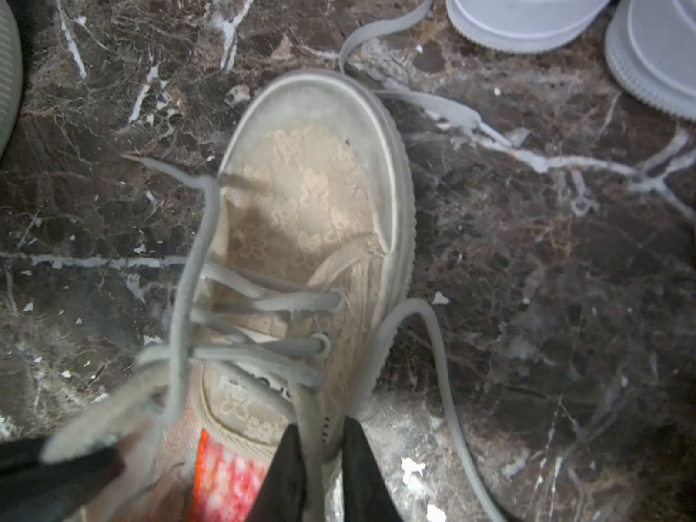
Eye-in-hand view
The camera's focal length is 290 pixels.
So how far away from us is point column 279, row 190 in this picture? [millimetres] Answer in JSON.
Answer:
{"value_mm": 134}
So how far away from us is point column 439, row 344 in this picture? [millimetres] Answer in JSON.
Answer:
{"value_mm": 152}
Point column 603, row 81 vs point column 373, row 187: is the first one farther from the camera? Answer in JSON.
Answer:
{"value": true}
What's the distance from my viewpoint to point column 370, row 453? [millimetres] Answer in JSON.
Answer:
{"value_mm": 77}
